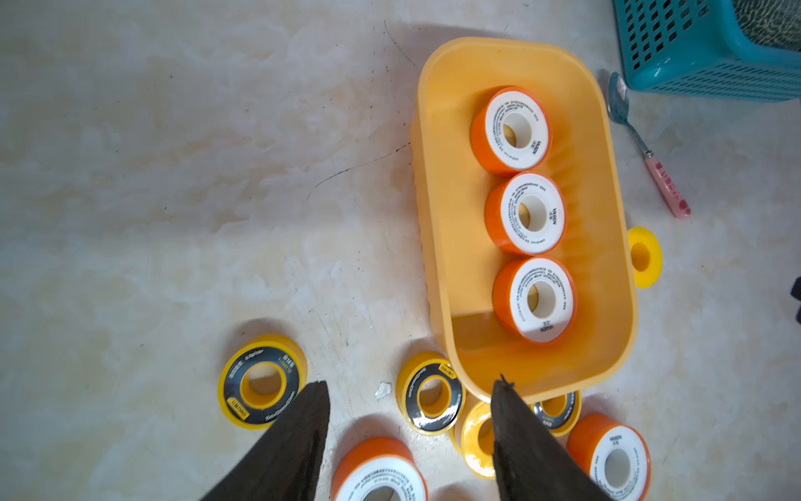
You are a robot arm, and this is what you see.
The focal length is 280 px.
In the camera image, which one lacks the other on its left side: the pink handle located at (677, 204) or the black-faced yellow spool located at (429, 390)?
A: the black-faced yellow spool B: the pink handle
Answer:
A
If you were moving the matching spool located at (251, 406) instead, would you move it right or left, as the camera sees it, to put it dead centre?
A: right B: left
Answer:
A
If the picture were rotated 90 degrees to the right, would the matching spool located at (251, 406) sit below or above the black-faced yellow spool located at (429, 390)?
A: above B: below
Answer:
A
